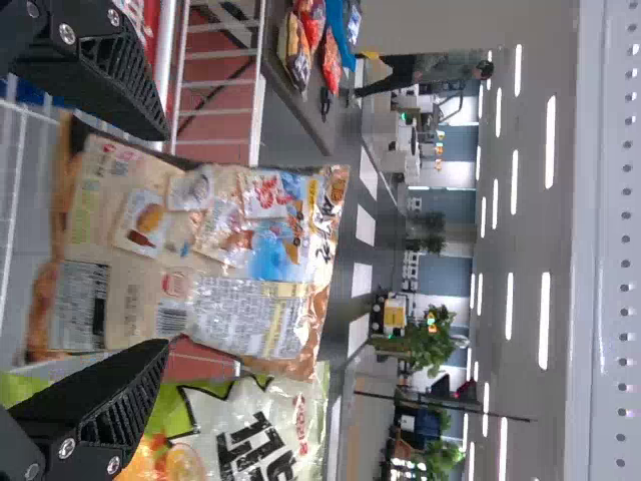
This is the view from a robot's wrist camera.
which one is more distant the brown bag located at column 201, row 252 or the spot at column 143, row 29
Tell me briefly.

Farther: the spot at column 143, row 29

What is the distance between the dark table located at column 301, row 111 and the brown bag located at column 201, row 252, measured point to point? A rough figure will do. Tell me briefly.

My estimate is 107 centimetres.

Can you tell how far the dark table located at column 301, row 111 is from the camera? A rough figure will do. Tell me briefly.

Maybe 125 centimetres.

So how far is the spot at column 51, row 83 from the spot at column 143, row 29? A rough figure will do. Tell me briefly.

29 centimetres or so.

